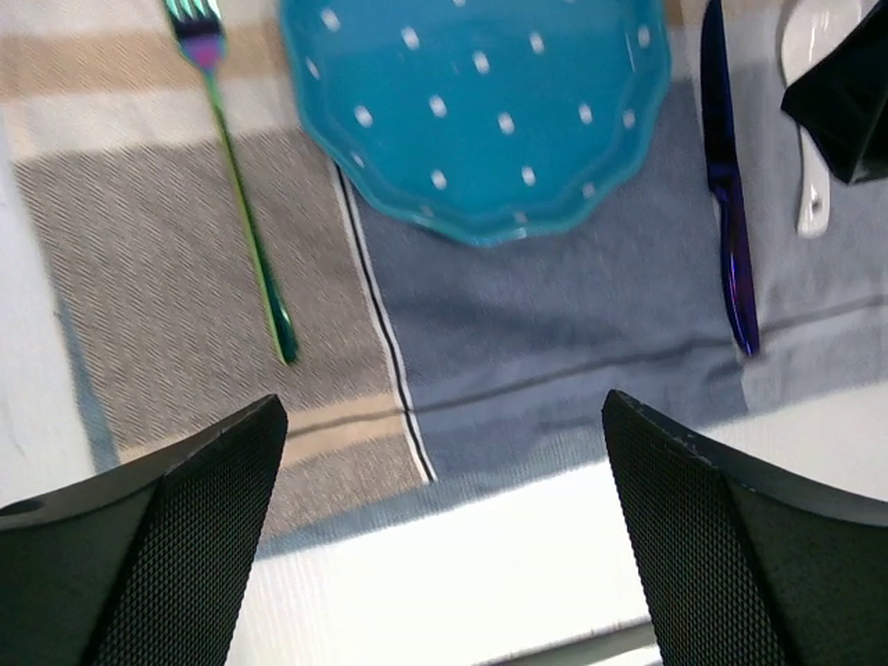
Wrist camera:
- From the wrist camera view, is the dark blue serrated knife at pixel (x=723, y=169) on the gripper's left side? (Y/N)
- N
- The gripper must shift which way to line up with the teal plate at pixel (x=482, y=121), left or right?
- right
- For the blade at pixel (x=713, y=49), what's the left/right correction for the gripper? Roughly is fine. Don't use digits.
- right fifteen centimetres
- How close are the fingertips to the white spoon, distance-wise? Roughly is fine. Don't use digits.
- thirty-two centimetres
